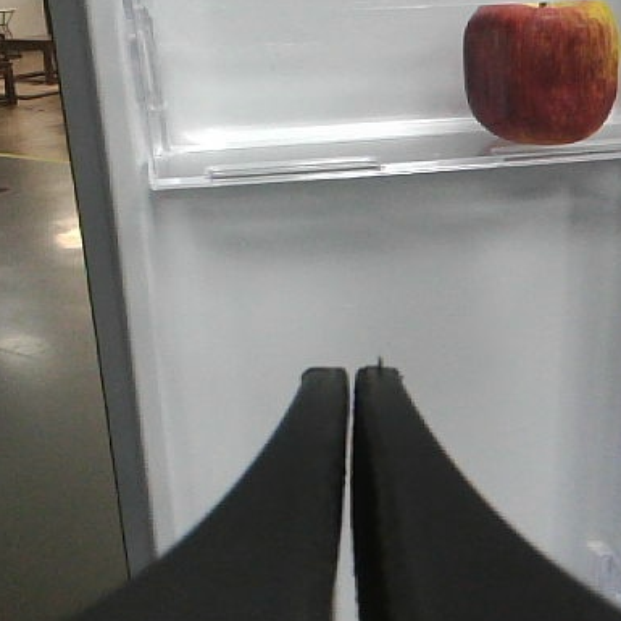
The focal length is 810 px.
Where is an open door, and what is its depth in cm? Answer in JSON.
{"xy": [405, 300], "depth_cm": 48.4}
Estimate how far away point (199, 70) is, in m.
0.420
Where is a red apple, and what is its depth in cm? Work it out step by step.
Location: (542, 71)
Edges: (463, 72), (618, 72)
Apparent size = 618 − 463 = 155 px
True size ≈ 7.2 cm
Distance from the camera = focal length × true size / apparent size = 810 × 7.2 / 155 = 37.6 cm
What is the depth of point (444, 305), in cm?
49.2
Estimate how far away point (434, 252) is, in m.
0.474
